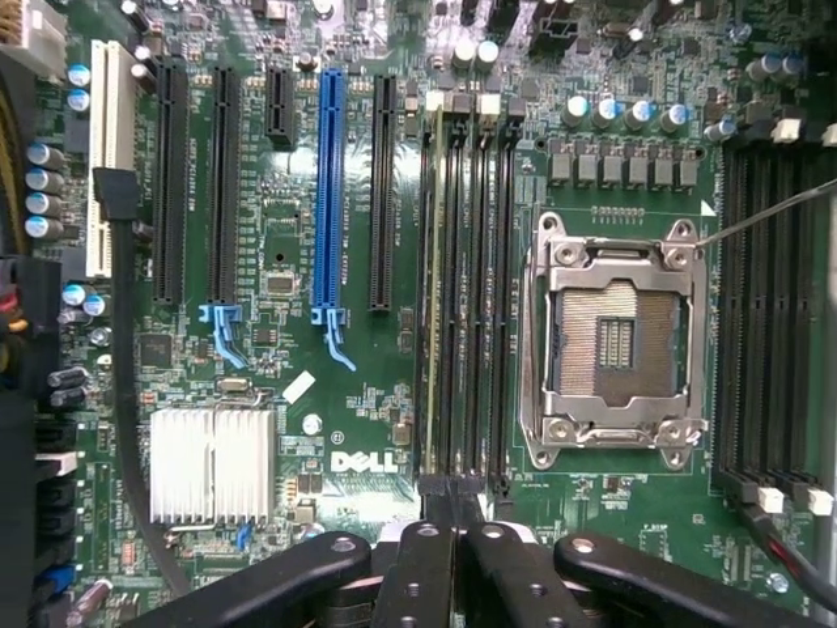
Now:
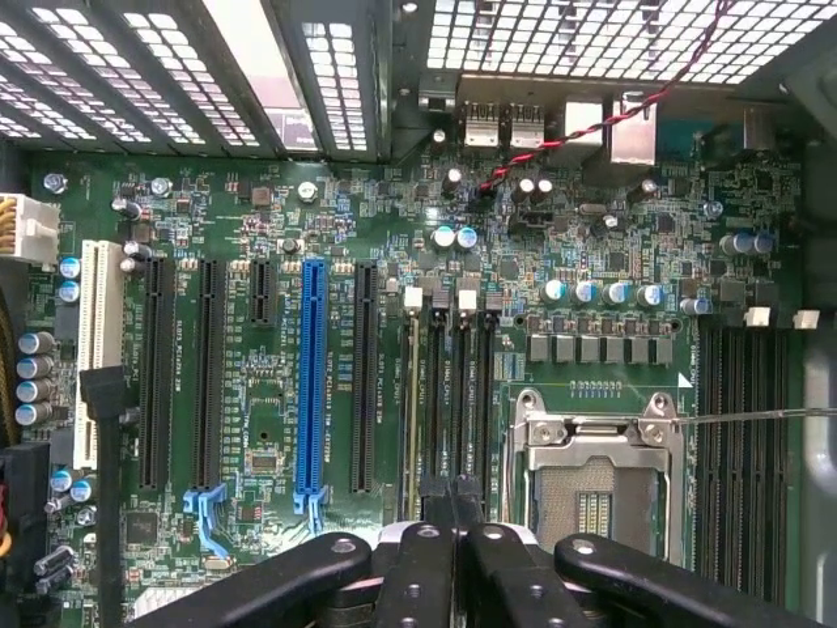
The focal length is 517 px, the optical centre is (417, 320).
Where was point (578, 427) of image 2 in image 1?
[600, 250]
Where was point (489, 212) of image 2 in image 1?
[511, 30]
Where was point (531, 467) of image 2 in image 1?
[553, 288]
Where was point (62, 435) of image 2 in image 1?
[73, 252]
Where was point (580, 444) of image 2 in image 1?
[602, 266]
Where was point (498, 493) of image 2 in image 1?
[519, 318]
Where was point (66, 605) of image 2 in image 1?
[81, 426]
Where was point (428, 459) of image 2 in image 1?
[447, 282]
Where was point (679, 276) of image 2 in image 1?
[704, 102]
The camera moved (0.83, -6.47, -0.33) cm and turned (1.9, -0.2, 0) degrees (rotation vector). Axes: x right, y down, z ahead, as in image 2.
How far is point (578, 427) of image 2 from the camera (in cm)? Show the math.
In image 1: (600, 250)
Lens distortion: small
With the camera's turn undone = (600, 250) rotated by (-1.9, 0.2, 0) degrees = (601, 267)
Disparity in y = 267 − 427 = -160 px
Pixels from centre = 267 − 320 = -53 px
Depth = (focal length × move down − pixels from centre × move ahead) / disparity = (517 × (-6.47) − (-53) × (-0.33)) / (-160) = (-3344.99 − 17.49) / (-160) = -3362.48 / (-160) = 21.0 cm
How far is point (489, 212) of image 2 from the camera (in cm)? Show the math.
In image 1: (511, 30)
Lens distortion: small
With the camera's turn undone = (511, 30) rotated by (-1.9, 0.2, 0) degrees = (511, 52)
Disparity in y = 52 − 212 = -160 px
Pixels from centre = 52 − 320 = -268 px
Depth = (focal length × move down − pixels from centre × move ahead) / disparity = (517 × (-6.47) − (-268) × (-0.33)) / (-160) = (-3344.99 − 88.44) / (-160) = -3433.43 / (-160) = 21.5 cm
